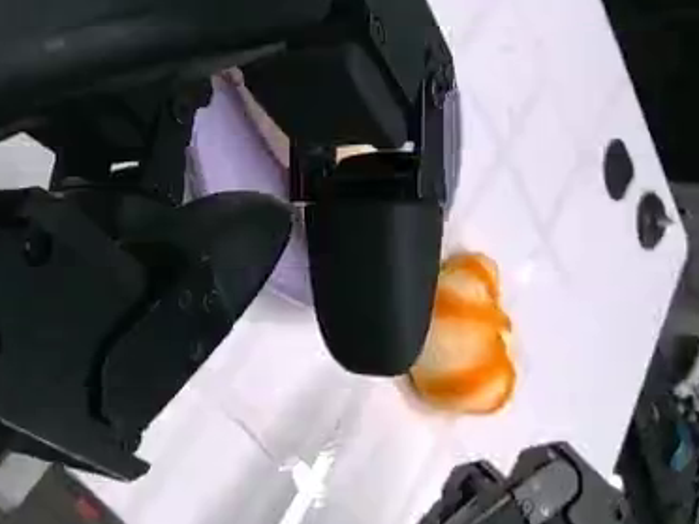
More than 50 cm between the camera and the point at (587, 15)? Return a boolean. True
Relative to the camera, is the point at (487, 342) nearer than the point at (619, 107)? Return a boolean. True
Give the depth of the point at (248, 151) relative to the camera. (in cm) 34.6
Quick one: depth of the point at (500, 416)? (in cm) 52.4
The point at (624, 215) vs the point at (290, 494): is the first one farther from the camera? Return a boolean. True
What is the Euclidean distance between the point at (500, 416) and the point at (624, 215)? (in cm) 24.2
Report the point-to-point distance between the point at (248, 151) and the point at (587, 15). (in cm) 38.0
